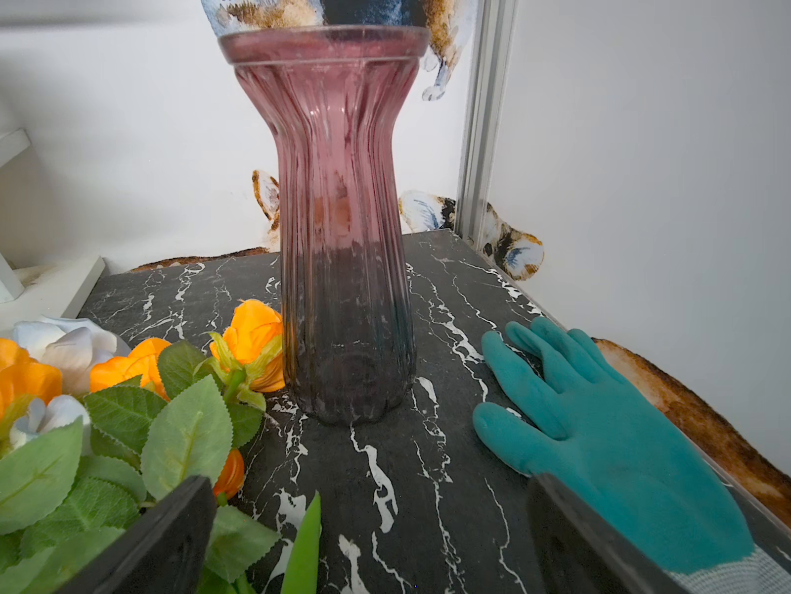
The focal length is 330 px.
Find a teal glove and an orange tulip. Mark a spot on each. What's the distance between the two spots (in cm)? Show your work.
Teal glove: pixel (607, 444), depth: about 20.7 cm
Orange tulip: pixel (123, 368), depth: about 21.9 cm
Gap in the image plane: about 31.4 cm
Depth gap = 21.9 - 20.7 = 1.2 cm
Distance = sqrt(gap in the image plane^2 + depth gap^2) = sqrt(31.4^2 + 1.2^2) = 31.4 cm
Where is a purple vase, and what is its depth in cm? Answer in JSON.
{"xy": [324, 79], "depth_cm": 13.1}
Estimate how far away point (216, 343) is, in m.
0.242
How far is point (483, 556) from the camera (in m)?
0.176
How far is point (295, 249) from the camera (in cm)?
18.8
